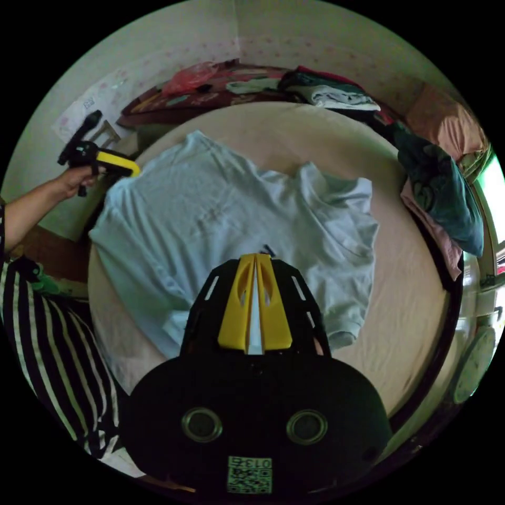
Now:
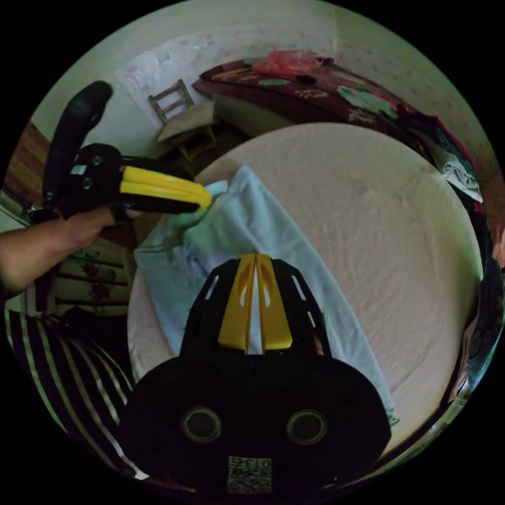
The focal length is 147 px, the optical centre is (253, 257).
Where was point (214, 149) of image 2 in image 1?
hidden
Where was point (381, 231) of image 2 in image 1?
[223, 153]
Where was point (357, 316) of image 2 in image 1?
[210, 200]
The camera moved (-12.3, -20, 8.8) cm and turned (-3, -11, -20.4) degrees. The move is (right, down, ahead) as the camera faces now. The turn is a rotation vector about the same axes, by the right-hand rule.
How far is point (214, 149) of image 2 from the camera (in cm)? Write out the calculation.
Match in image 1: hidden, so can't triangulate
Depth by eye ≈ 118.3 cm
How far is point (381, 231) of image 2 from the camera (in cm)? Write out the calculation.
Match in image 1: (223, 153)
Lens distortion: too large to triangulate
Depth by eye ≈ 16.9 cm
